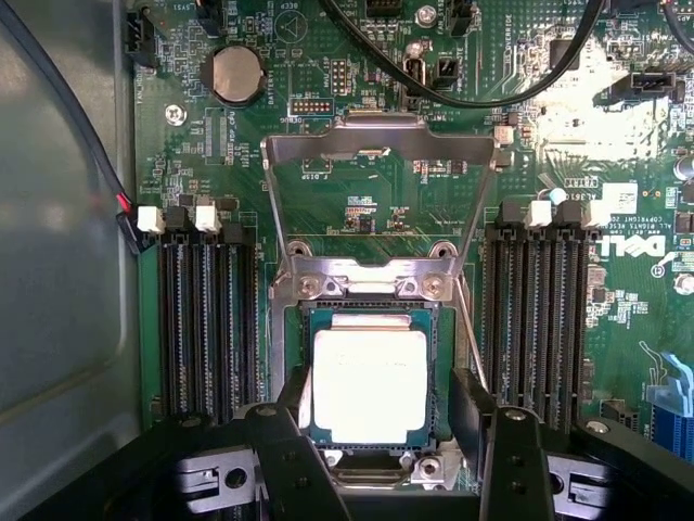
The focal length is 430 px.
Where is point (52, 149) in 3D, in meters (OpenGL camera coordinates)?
(-0.086, 0.034, -0.124)

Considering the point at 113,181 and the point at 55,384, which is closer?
the point at 55,384

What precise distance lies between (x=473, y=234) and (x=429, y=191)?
0.024m

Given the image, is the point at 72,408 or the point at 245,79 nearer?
the point at 72,408

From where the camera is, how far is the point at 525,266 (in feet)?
0.528

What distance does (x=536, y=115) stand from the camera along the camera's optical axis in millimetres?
161

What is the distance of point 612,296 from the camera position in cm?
16.5

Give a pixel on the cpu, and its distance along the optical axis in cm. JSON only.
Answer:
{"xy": [369, 380], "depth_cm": 16.0}

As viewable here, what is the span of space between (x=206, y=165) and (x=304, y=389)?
0.307 ft

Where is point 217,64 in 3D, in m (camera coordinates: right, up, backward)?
(-0.048, 0.075, -0.157)

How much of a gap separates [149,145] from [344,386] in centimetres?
12.0

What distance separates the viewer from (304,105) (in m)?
0.163

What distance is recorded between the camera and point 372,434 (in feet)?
0.533

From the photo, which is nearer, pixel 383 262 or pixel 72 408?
pixel 72 408

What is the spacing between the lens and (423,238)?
0.541 feet

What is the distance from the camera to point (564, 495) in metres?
0.093

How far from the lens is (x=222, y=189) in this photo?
0.165m

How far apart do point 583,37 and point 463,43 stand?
0.041 meters
